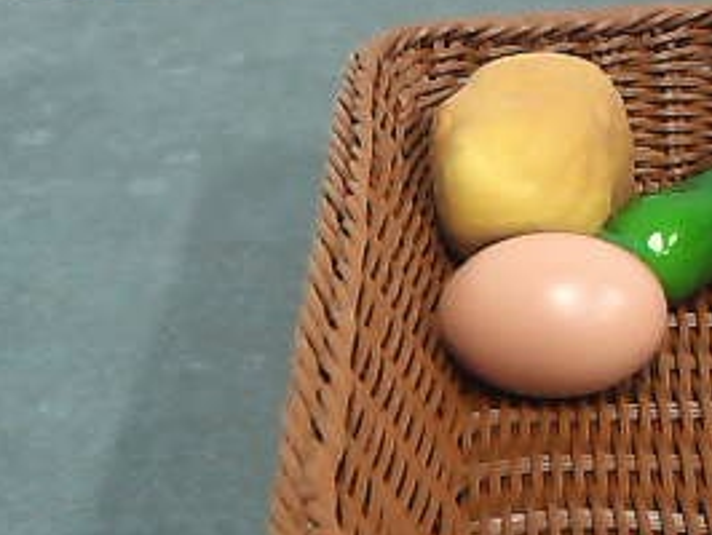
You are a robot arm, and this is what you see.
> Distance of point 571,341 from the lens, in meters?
0.303 m.
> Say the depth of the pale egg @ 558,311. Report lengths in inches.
12.0 in.
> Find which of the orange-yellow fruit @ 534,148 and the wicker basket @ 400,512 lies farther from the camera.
The orange-yellow fruit.
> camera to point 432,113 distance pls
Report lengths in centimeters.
42.1 cm.
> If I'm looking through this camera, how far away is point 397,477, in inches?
10.4 in.
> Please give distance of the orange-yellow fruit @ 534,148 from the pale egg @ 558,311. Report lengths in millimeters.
62 mm.
